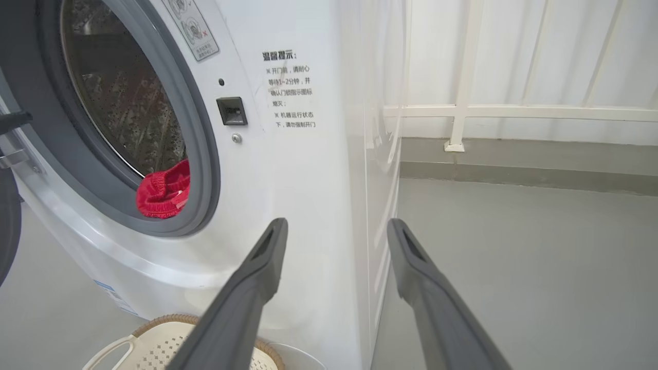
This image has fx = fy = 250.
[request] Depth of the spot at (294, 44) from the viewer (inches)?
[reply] Its depth is about 5 in.
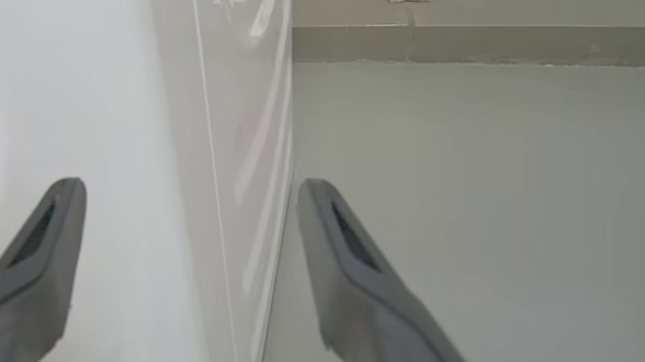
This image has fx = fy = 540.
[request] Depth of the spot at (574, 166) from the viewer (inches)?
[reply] Its depth is about 31 in.
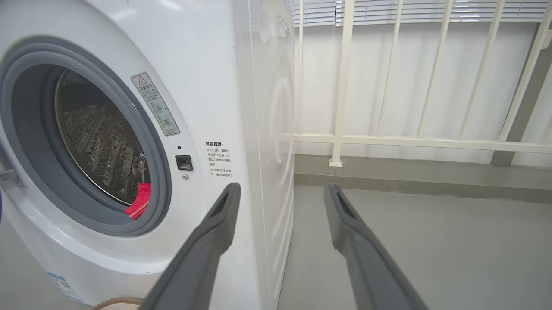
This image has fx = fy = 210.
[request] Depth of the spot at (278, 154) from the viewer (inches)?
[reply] Its depth is about 17 in.
